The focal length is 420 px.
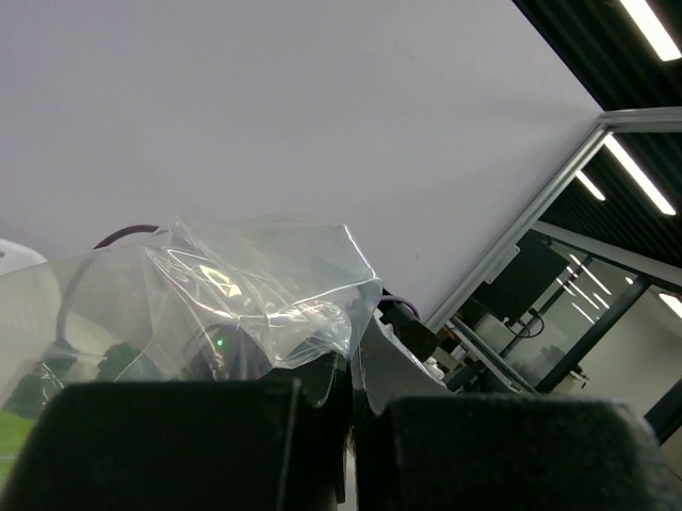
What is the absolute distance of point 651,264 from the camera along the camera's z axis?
4593 mm

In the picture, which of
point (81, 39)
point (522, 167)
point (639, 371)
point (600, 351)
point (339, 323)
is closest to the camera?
point (339, 323)

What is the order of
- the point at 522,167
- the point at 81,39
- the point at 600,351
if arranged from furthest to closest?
the point at 600,351
the point at 522,167
the point at 81,39

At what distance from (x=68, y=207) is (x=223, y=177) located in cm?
27.0

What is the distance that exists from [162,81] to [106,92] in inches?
3.68

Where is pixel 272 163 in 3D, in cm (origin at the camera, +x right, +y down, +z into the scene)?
(-13.4, -16.8, 75.3)

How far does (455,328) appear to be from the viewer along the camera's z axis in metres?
1.102

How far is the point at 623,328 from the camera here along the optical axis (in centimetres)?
462.2

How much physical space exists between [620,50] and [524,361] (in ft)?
13.876

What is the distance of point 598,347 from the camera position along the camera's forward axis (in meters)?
4.767

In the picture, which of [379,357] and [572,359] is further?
[572,359]

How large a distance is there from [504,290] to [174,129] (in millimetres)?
816

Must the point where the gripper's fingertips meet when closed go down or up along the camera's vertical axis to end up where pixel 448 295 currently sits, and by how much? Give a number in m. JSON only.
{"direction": "down", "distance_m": 0.068}

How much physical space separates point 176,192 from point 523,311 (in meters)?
0.828

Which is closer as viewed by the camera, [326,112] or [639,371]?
[326,112]

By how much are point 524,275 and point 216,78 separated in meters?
0.819

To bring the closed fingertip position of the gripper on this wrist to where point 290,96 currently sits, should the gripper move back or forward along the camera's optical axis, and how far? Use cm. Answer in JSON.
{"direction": "forward", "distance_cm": 57.5}

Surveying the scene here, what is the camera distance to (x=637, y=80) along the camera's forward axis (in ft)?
7.809

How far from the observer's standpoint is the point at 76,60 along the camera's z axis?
0.662 meters

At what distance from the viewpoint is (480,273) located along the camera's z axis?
3.012 ft

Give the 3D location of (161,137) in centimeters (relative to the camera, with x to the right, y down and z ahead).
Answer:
(-31.9, -20.4, 71.3)

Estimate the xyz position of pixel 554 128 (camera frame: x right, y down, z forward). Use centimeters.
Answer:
(42.5, -26.1, 84.3)

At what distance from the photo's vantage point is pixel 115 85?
680 mm

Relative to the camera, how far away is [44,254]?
730 mm

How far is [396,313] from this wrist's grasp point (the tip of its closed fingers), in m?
0.382

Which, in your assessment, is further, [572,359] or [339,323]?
[572,359]

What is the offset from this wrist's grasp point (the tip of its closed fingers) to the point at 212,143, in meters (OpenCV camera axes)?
(-0.236, -0.218, 0.579)
